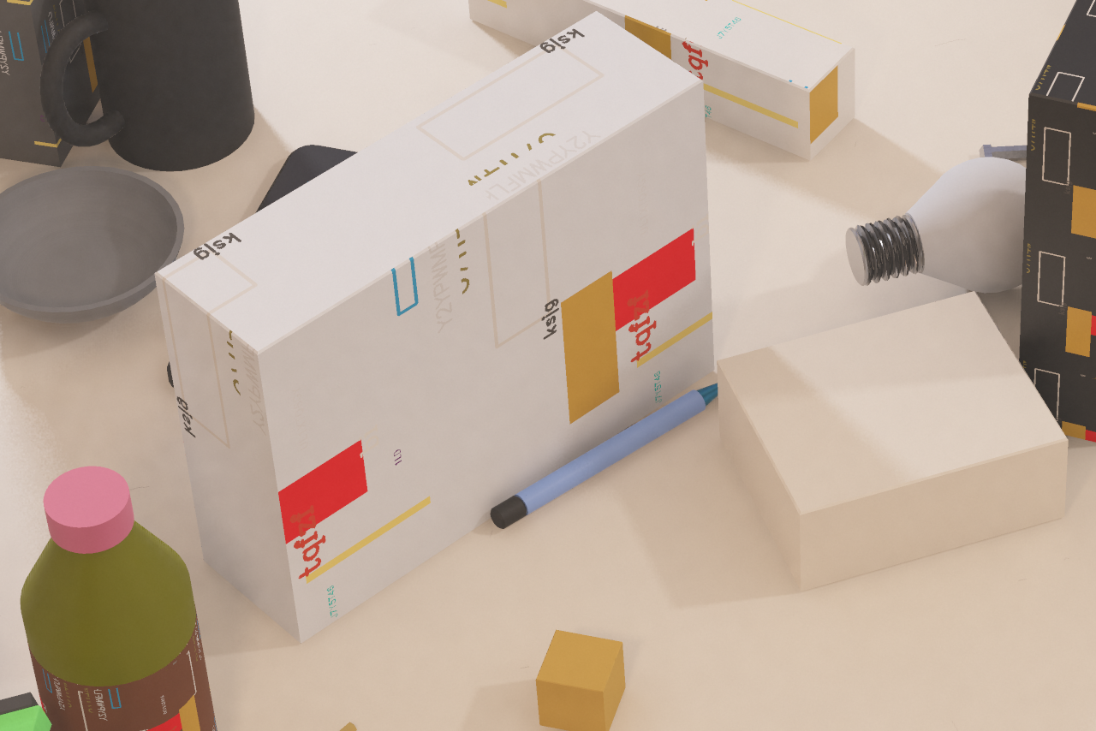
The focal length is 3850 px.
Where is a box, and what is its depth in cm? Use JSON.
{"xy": [442, 321], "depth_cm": 145.7}
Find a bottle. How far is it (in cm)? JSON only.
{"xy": [112, 617], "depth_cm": 134.7}
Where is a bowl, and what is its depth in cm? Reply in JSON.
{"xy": [84, 242], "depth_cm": 167.4}
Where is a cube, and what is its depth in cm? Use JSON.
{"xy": [580, 682], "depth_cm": 144.2}
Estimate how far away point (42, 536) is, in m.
1.551
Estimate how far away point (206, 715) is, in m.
1.406
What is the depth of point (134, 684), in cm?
136.3
